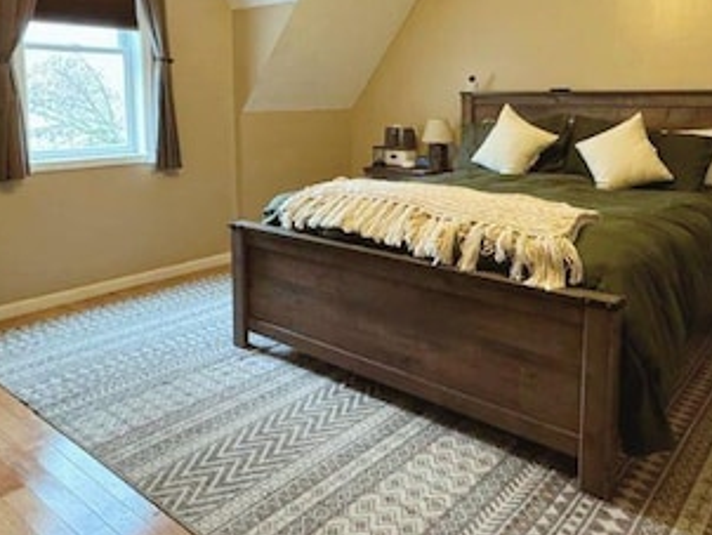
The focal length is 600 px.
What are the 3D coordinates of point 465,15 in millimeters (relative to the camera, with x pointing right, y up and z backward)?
(846, 1925, -4209)

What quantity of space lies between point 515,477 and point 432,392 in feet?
1.40

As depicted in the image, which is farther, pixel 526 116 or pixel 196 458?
pixel 526 116

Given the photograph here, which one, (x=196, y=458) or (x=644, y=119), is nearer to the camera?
(x=196, y=458)

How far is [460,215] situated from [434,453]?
84 centimetres

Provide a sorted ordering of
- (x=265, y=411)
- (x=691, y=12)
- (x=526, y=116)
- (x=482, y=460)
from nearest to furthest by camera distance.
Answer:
1. (x=482, y=460)
2. (x=265, y=411)
3. (x=691, y=12)
4. (x=526, y=116)

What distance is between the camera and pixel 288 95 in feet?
15.5

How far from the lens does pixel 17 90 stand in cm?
351

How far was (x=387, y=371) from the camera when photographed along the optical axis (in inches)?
99.0

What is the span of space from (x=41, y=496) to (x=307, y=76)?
3.36 meters

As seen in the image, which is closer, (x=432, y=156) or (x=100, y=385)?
(x=100, y=385)

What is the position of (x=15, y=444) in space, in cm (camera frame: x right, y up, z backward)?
(-120, -59, -249)

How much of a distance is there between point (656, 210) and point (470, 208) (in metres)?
0.86

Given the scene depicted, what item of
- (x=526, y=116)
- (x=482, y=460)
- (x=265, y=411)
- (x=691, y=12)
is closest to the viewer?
(x=482, y=460)

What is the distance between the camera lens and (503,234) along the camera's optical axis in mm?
2055

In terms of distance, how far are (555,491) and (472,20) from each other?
11.1 ft

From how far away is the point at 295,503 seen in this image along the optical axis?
2.05m

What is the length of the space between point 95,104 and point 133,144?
0.36m

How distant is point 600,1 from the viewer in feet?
11.4

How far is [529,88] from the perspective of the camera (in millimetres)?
3962

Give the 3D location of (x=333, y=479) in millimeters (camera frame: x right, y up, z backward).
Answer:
(-48, -661, -2139)

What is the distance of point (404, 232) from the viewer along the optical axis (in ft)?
7.61

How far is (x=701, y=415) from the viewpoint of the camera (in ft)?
7.66
